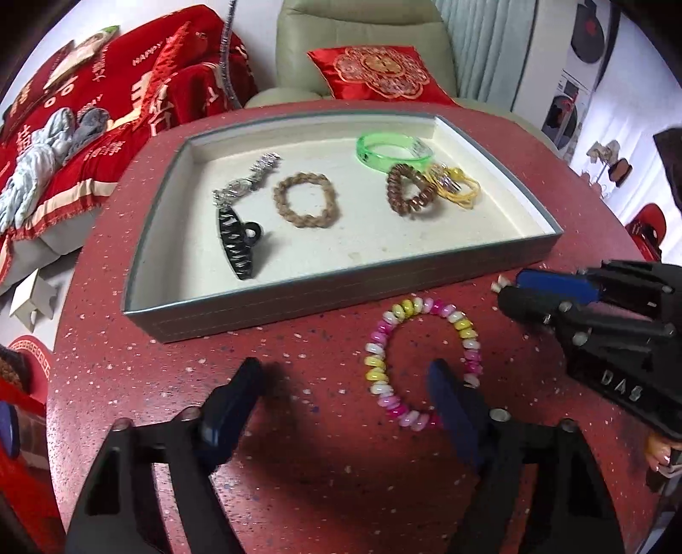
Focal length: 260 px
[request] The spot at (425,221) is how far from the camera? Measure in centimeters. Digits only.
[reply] 18.3
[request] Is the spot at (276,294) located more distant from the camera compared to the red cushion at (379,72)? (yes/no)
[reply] No
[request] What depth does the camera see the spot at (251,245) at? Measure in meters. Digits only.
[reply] 0.161
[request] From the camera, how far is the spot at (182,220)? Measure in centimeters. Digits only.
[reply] 17.7
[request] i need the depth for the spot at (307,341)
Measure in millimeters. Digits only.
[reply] 134
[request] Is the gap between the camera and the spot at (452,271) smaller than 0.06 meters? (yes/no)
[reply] No
